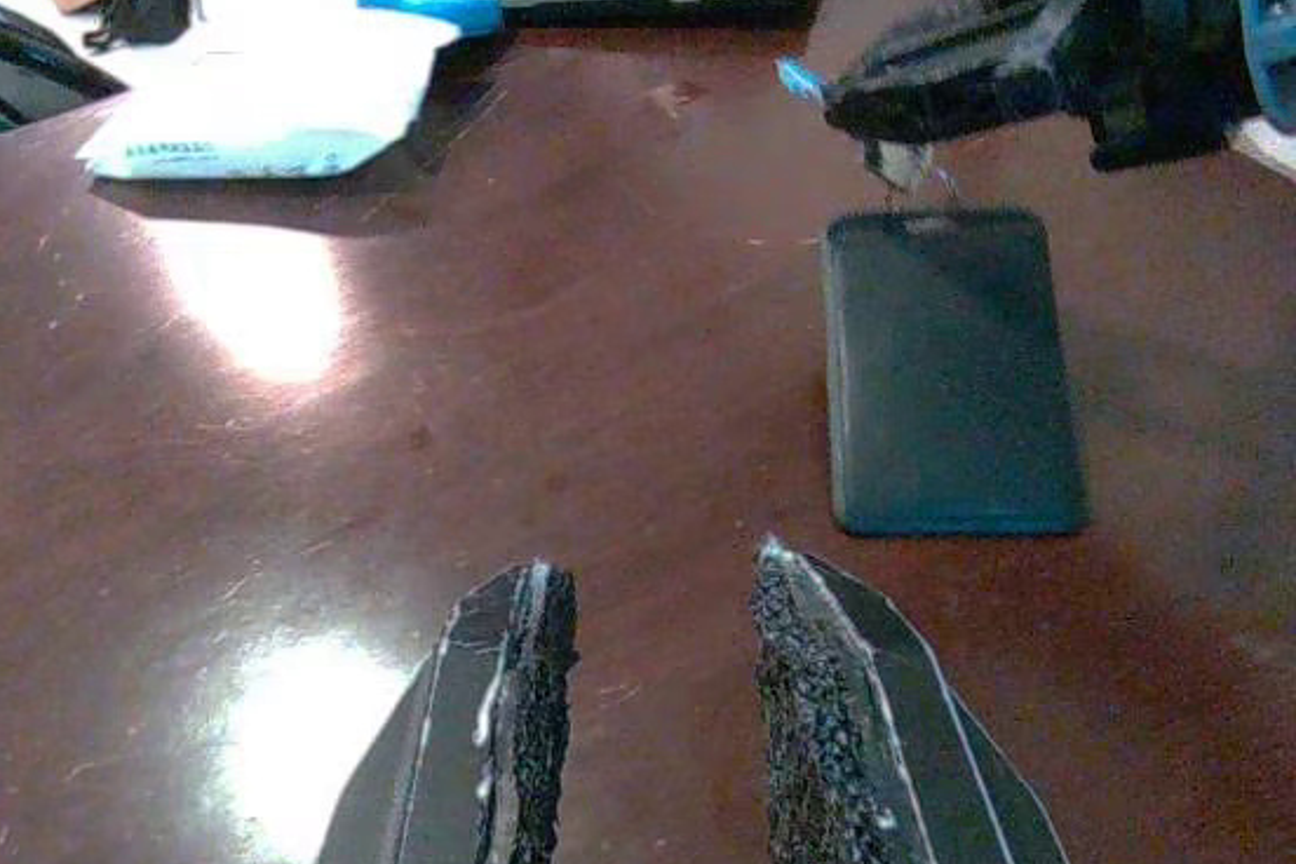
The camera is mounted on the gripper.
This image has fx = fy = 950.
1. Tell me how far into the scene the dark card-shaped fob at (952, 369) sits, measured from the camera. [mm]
266 mm
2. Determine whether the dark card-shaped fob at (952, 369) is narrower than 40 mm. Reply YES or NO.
NO
